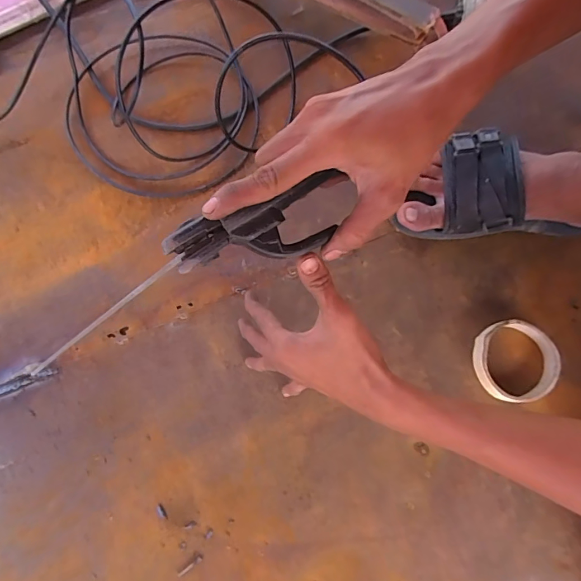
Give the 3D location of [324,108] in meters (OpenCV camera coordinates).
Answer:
(0.020, -0.116, 0.268)

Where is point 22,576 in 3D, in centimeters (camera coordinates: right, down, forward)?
(-27.1, 28.8, 39.4)

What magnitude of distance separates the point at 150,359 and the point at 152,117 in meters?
0.309

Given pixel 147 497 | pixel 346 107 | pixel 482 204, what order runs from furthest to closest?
1. pixel 482 204
2. pixel 147 497
3. pixel 346 107

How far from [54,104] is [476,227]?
541 millimetres

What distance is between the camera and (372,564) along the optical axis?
16.91 inches

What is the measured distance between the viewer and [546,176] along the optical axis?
1.499ft

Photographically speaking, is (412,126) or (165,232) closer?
(412,126)

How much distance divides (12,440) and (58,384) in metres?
0.072

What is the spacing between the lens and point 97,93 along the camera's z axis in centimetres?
51.2

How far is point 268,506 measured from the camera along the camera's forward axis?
17.10 inches

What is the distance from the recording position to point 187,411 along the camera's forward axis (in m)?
0.444

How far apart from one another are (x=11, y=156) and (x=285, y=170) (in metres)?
0.426

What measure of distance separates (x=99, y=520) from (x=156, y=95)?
1.673 feet

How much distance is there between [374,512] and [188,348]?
0.852ft

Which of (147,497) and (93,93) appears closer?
(147,497)

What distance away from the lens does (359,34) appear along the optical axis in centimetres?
55.9

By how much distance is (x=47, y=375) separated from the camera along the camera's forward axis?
0.429 meters

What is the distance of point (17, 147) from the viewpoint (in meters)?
0.494

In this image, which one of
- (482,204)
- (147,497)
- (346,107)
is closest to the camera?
(346,107)

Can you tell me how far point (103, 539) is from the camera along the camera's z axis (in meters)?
0.410

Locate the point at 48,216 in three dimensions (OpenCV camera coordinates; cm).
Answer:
(-29.4, -8.9, 47.6)

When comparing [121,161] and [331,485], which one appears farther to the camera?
[121,161]
